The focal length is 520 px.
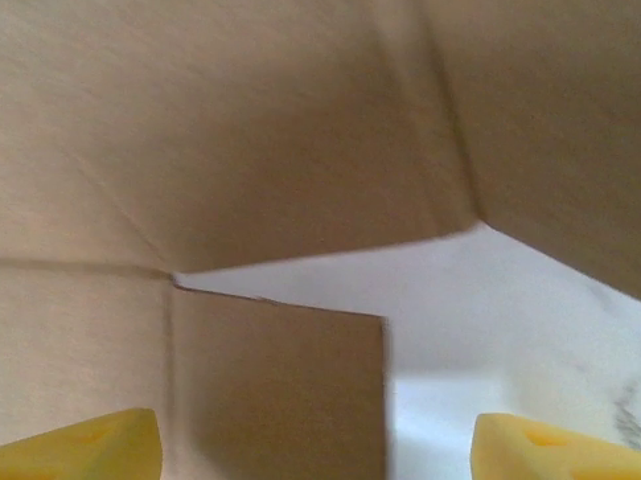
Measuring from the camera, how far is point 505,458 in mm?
79

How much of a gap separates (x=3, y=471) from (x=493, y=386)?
8.6cm

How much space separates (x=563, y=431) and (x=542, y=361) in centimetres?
2.2

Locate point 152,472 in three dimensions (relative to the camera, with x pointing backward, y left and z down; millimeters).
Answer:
(-91, 30, 41)

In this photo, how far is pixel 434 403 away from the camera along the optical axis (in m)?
0.110

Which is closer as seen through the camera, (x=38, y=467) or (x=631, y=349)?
(x=38, y=467)

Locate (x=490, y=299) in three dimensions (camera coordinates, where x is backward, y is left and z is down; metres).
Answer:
(-0.105, -0.034, 0.012)

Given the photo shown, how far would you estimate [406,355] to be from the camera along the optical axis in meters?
0.111

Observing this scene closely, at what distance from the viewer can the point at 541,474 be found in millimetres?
69

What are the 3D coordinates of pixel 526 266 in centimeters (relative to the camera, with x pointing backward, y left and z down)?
(-10.2, -4.0, 0.5)

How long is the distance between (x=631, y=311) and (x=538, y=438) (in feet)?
0.107

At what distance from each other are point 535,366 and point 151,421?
2.86 inches

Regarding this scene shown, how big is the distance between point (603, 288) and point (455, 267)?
27mm

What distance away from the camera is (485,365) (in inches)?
4.15

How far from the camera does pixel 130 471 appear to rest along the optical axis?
3.18 inches

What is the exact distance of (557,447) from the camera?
0.076 m

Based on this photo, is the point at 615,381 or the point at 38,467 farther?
the point at 615,381

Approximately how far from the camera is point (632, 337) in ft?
0.312

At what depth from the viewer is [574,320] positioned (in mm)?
99
